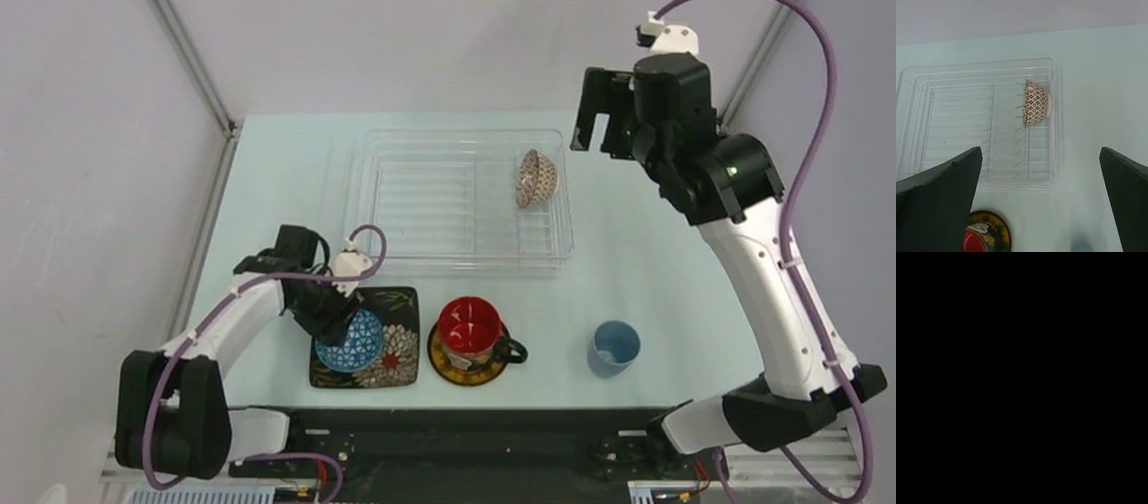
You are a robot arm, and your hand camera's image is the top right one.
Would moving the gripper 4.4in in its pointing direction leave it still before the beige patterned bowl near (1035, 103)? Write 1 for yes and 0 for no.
1
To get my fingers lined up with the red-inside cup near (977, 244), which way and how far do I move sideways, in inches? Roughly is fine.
My estimate is 5in left.
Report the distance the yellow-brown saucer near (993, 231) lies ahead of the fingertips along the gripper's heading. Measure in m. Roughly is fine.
Close to 0.03m.
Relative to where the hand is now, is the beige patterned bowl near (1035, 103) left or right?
Going by the photo, left.
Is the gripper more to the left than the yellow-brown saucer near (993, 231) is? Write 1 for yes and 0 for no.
0
